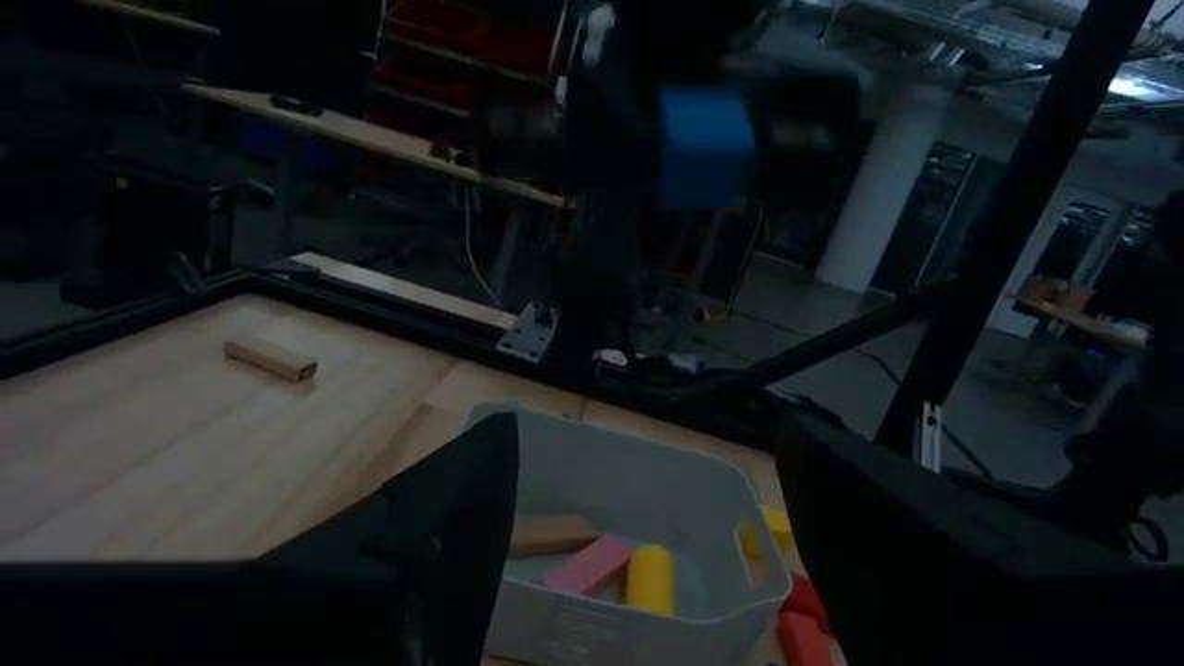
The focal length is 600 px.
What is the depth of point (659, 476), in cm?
42.5
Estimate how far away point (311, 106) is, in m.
3.102
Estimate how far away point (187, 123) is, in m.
3.272
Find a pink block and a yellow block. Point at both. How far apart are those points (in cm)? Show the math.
Pink block: pixel (598, 563), depth ≈ 38.0 cm
Yellow block: pixel (652, 563), depth ≈ 38.4 cm
Gap across the image ≈ 3.4 cm
Depth gap = 38.4 − 38.0 = 0.4 cm
Distance = √(gap across the image² + depth gap²) = √(3.4² + 0.4²) = 3.4 cm
